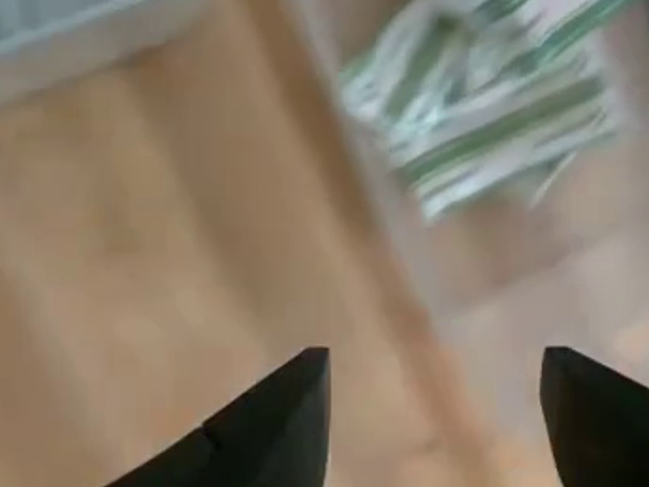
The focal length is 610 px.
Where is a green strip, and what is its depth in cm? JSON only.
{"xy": [454, 153], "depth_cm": 21.5}
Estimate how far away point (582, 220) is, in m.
0.24
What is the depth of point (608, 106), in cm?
21.2
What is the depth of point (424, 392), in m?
0.23
